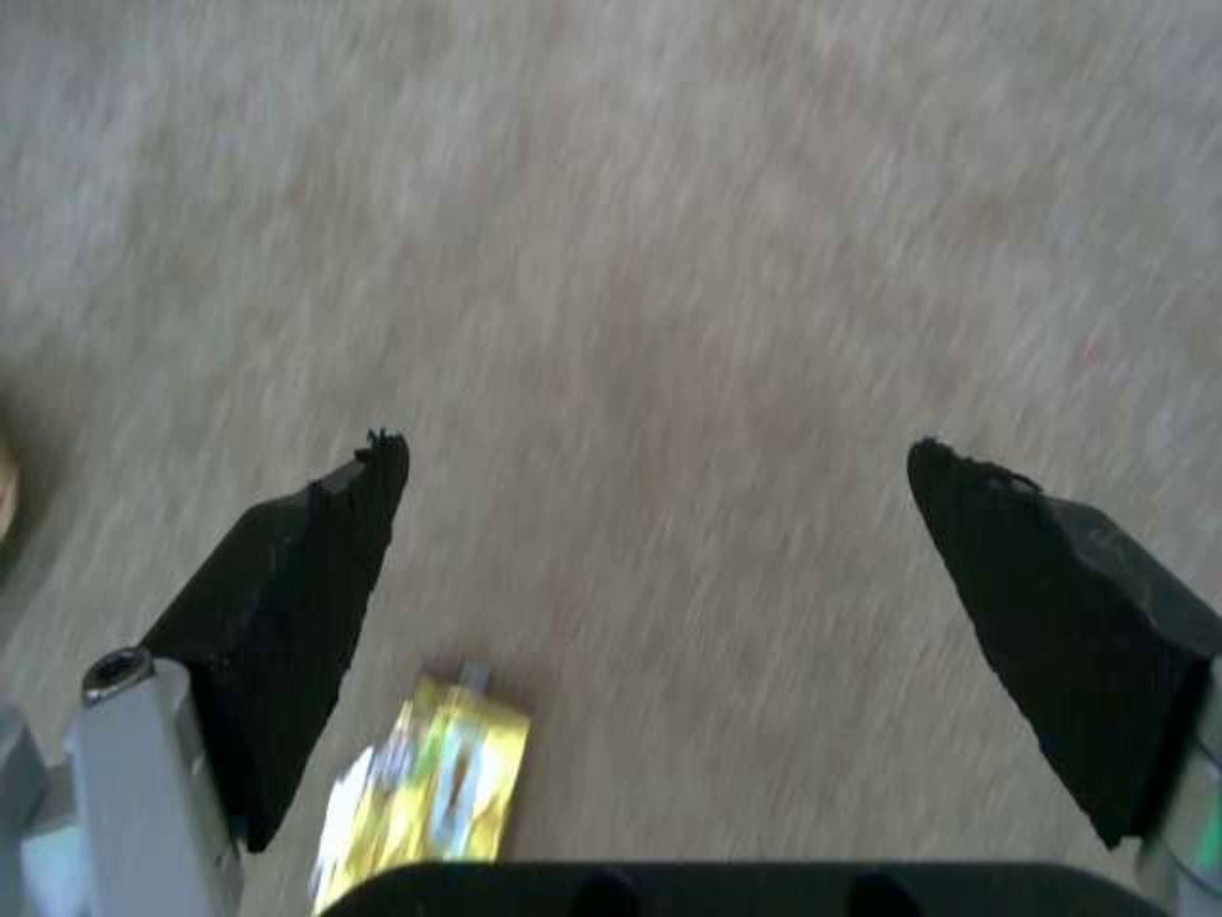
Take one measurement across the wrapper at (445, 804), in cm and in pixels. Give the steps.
Physical size ≈ 7.0 cm
Opposite edges: (338, 778), (508, 820)
Size in the image = sqrt((508 - 338)^2 + (820 - 778)^2) = 175 px
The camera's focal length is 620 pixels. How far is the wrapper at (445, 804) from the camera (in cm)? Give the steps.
Depth = focal length * physical size / size in the image = 620 * 7.0 / 175 = 24.8 cm
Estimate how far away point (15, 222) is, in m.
0.288
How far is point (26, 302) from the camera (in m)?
0.282
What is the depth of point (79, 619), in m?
0.263
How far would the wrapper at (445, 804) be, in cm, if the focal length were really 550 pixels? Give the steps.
Depth = focal length * physical size / size in the image = 550 * 7.0 / 175 = 22.0 cm
